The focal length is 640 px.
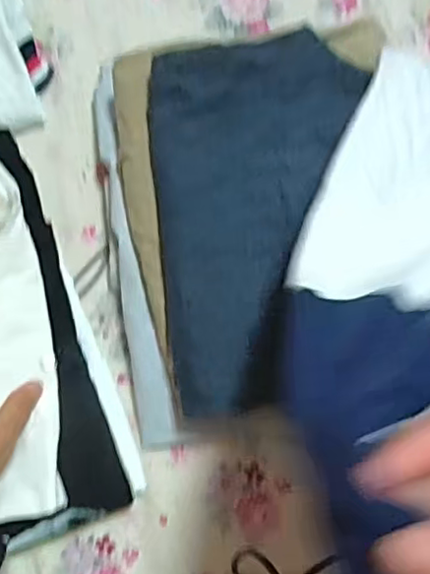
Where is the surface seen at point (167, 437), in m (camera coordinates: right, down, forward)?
(-0.039, 0.124, 0.513)

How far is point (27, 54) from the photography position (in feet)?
1.923

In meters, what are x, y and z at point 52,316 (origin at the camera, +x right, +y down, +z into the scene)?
(-0.136, 0.025, 0.527)

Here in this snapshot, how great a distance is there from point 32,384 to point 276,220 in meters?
0.224

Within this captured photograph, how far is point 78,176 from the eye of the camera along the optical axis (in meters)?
0.575

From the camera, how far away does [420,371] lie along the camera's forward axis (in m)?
0.288

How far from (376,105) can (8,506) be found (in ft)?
1.280

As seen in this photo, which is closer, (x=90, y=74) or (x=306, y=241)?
(x=306, y=241)

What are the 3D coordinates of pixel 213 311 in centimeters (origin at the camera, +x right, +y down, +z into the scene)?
(-0.3, 2.0, 48.3)

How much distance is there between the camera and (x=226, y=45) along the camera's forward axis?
51.6 cm

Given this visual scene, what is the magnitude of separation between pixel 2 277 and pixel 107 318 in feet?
0.310

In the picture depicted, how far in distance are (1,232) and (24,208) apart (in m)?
0.027

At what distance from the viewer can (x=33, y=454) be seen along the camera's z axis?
48.2 centimetres

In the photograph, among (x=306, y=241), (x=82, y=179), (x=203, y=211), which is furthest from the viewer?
(x=82, y=179)

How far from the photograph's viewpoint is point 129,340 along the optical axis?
522mm

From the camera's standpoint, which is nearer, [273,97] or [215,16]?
[273,97]

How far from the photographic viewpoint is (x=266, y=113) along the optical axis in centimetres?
50.7

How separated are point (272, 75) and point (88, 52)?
0.620 feet

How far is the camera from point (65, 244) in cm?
55.7

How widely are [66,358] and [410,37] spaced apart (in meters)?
0.414

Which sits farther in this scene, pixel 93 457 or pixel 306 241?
pixel 93 457

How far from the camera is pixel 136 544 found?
0.494 metres

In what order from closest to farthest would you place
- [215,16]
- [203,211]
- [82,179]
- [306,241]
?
[306,241] → [203,211] → [82,179] → [215,16]
